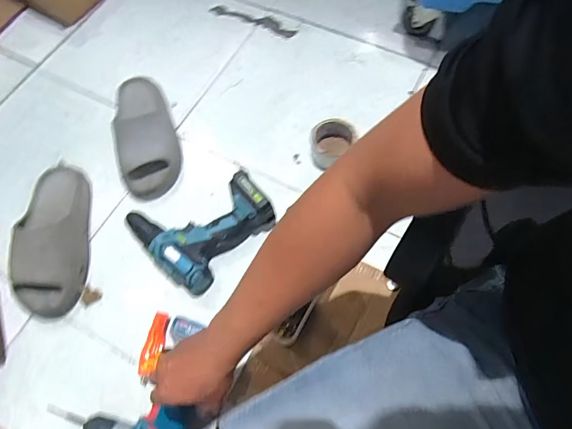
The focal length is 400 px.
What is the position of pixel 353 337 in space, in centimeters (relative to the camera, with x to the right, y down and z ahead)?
(10.9, 19.9, 64.7)

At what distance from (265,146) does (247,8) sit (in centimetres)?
41.2

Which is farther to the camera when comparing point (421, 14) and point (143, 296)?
point (421, 14)

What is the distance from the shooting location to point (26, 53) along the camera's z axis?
3.239ft

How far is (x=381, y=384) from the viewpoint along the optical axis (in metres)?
0.346

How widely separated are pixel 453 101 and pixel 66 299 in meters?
0.689

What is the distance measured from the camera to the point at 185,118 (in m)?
0.865

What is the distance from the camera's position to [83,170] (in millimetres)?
814

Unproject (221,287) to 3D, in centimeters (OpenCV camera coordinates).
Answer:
(-11.5, 12.9, 70.9)

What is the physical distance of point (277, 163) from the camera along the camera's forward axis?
800 mm

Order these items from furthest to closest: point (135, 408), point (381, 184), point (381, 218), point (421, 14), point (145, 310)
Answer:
point (421, 14) → point (145, 310) → point (135, 408) → point (381, 218) → point (381, 184)

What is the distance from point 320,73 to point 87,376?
74.3cm

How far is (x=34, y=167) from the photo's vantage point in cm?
82.0

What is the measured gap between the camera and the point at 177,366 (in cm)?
46.9

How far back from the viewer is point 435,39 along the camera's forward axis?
0.911m

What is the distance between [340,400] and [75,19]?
43.58 inches

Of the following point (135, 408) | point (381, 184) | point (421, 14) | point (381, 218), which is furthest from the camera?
point (421, 14)

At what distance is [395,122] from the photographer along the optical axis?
31.2 cm

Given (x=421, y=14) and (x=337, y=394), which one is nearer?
(x=337, y=394)

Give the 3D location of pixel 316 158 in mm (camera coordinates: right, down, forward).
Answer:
(59, -107, 769)

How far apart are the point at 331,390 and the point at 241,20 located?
0.903m

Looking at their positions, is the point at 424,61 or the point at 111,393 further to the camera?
the point at 424,61

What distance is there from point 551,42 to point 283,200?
1.671ft
